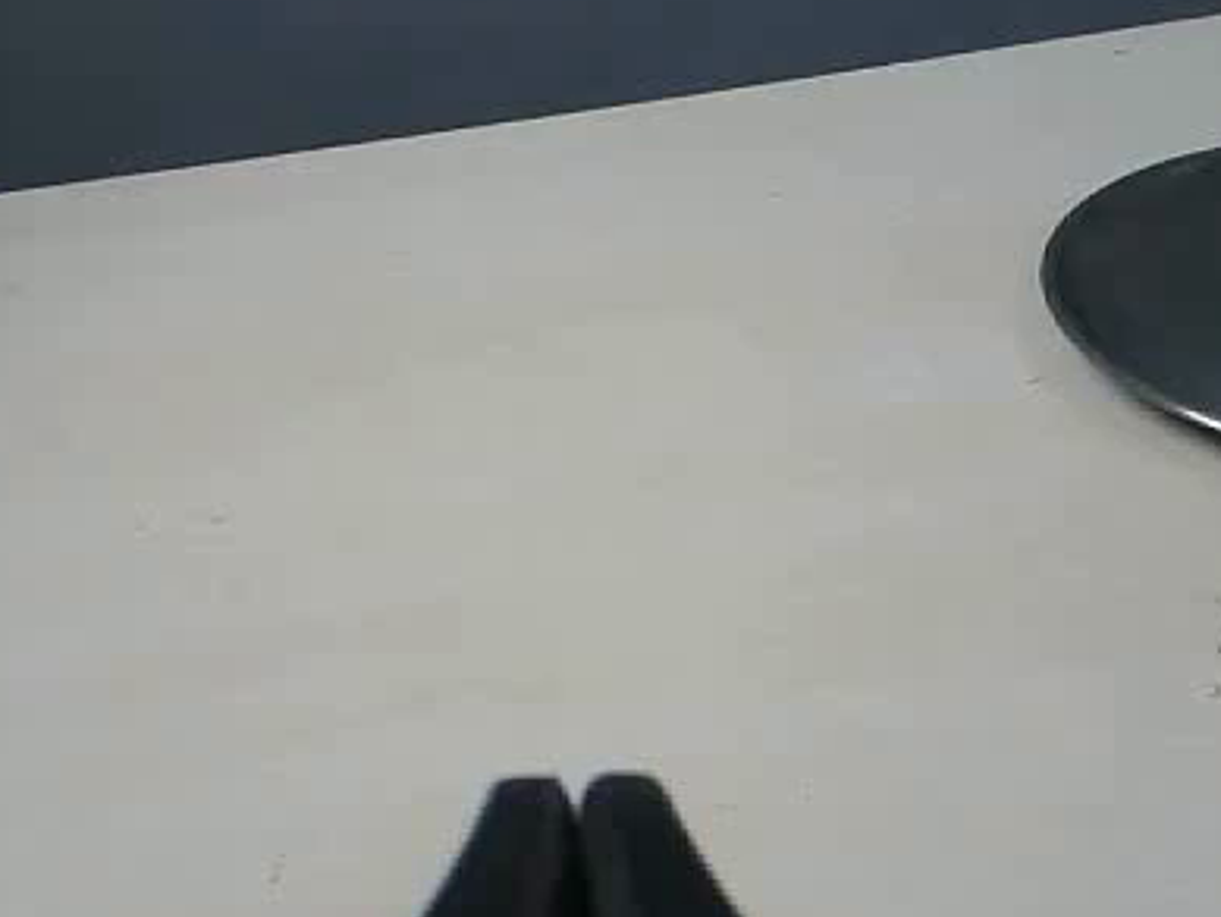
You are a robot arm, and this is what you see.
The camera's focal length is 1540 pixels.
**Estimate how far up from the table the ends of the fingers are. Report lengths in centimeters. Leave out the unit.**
16.4

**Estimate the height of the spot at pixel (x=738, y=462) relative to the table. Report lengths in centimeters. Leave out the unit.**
0.0

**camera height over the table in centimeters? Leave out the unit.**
26.0

